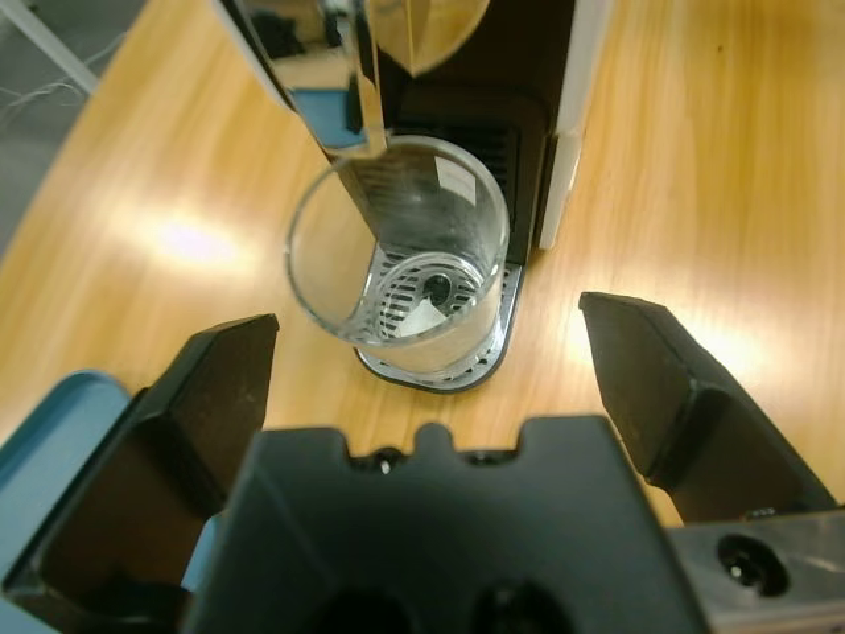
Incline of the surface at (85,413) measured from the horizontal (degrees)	0
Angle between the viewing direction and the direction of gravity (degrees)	22
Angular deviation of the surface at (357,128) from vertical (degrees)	9
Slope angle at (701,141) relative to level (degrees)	0
